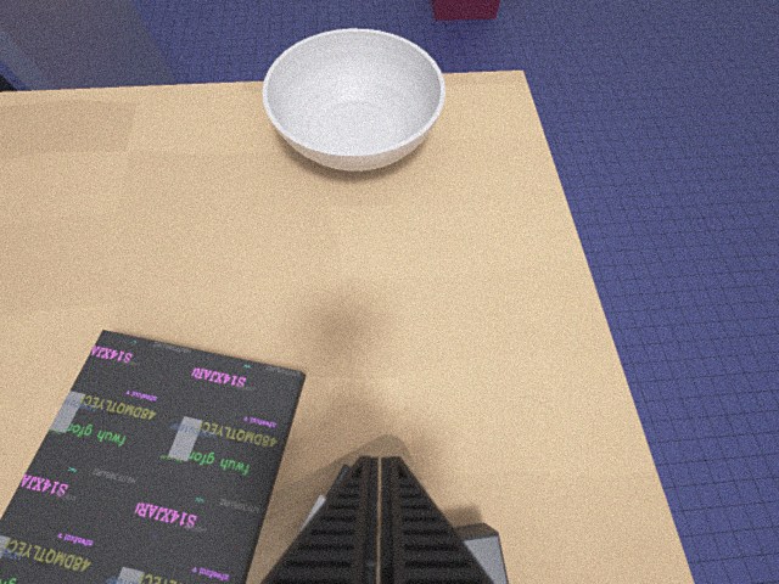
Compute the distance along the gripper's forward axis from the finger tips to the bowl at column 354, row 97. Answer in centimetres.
24.4 centimetres
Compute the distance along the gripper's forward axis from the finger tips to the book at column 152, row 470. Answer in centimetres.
7.3 centimetres
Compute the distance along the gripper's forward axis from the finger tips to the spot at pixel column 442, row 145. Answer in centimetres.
22.1 centimetres
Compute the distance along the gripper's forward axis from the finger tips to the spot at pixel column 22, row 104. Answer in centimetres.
24.5 centimetres
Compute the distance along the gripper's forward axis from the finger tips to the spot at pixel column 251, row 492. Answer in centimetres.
6.7 centimetres
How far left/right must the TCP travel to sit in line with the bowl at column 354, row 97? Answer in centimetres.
2.2 centimetres to the left
